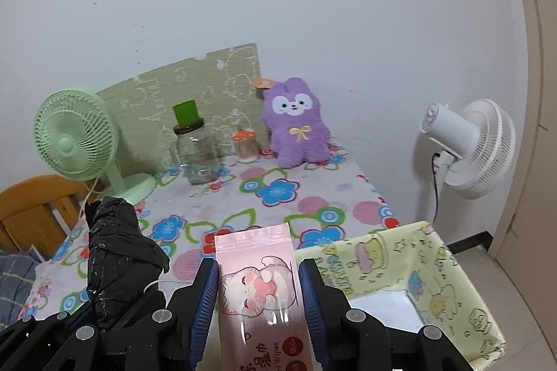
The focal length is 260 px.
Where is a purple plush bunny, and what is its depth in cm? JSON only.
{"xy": [292, 112], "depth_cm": 54.2}
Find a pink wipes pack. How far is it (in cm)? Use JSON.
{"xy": [265, 344], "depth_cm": 9.7}
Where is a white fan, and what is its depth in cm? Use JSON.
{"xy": [477, 140], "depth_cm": 47.0}
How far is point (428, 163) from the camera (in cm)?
73.3
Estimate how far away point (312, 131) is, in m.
0.54
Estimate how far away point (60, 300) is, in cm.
34.3
